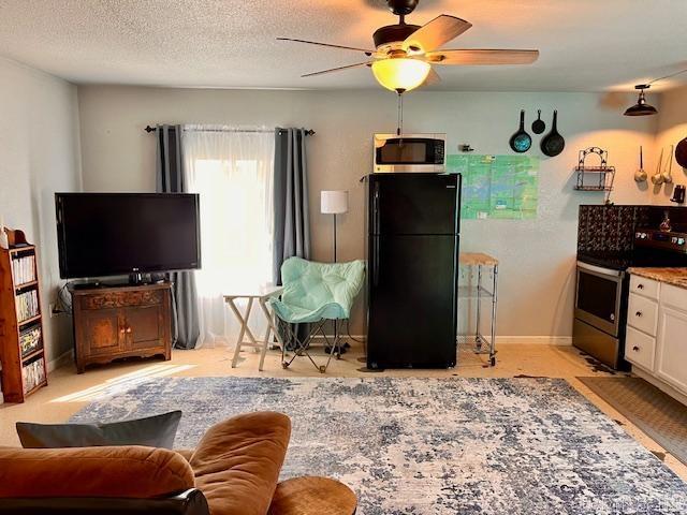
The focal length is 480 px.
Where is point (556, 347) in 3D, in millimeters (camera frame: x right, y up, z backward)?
(2162, -909, -4875)

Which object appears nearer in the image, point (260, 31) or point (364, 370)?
point (260, 31)

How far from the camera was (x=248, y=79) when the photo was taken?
4.21 metres

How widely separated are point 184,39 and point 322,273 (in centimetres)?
232

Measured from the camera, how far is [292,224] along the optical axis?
4.68 meters

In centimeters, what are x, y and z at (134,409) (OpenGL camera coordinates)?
(-146, -106, -336)

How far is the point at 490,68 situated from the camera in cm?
371

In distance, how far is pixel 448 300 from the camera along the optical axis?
4.13m

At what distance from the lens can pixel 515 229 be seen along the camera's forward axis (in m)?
4.82

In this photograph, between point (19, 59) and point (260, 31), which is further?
point (19, 59)

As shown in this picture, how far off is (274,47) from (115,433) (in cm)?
267

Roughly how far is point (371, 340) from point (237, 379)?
1.17 m

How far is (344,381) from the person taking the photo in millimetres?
3900

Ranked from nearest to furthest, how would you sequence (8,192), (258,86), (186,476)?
(186,476) → (8,192) → (258,86)

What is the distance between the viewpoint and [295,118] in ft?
15.4

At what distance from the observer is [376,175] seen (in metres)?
4.01

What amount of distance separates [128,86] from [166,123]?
0.48 meters

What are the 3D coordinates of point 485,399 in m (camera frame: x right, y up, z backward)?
(1.05, -1.05, -3.54)

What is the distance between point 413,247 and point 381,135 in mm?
1185

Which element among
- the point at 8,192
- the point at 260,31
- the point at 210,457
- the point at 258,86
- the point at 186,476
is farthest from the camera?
the point at 258,86

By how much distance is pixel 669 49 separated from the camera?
321cm

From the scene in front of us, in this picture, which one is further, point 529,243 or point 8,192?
point 529,243

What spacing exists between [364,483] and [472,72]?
3130 millimetres
